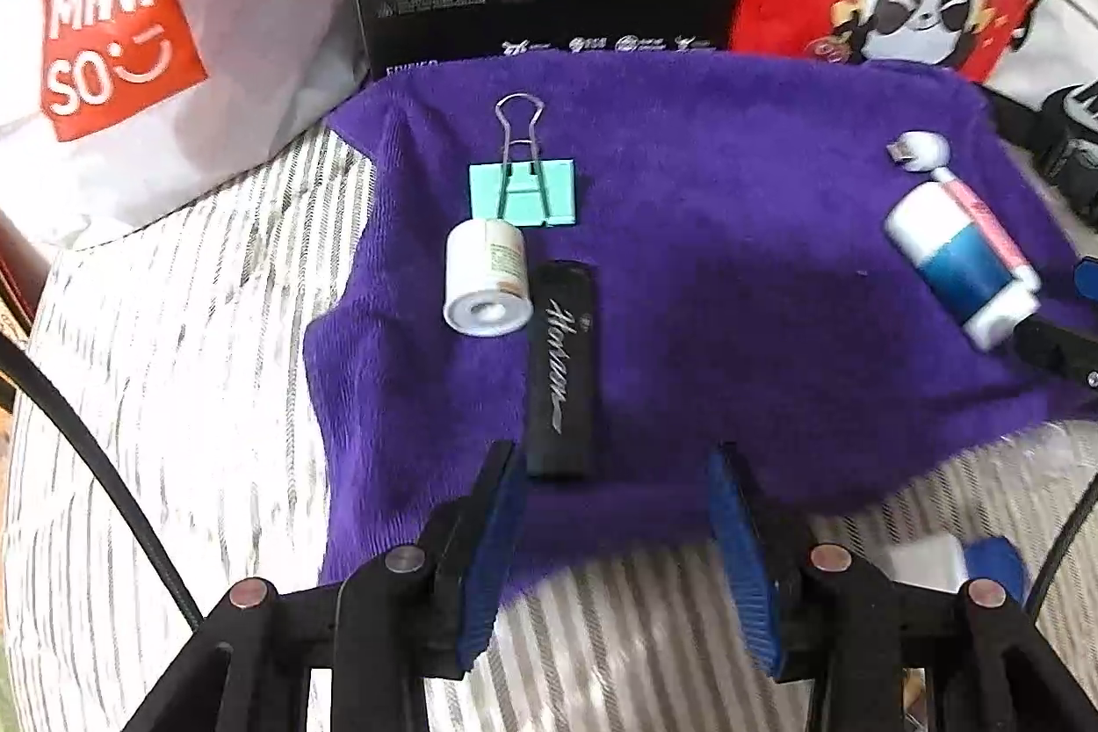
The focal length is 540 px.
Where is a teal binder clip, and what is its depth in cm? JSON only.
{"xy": [525, 192], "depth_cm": 20.9}
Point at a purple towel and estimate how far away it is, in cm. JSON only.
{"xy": [714, 148], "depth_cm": 25.3}
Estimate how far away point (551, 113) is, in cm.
23.9
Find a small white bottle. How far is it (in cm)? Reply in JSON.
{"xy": [487, 280], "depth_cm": 16.9}
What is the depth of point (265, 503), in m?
0.152
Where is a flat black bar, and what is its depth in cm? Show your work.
Location: (562, 368)
Edge pixels: (527, 370), (598, 374)
Apparent size = √((598 - 527)² + (374 - 370)²) = 71 px
Actual size ≈ 2.3 cm
Distance from the camera = focal length · actual size / apparent size = 540 · 2.3 / 71 = 17.5 cm
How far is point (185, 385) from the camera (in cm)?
16.8
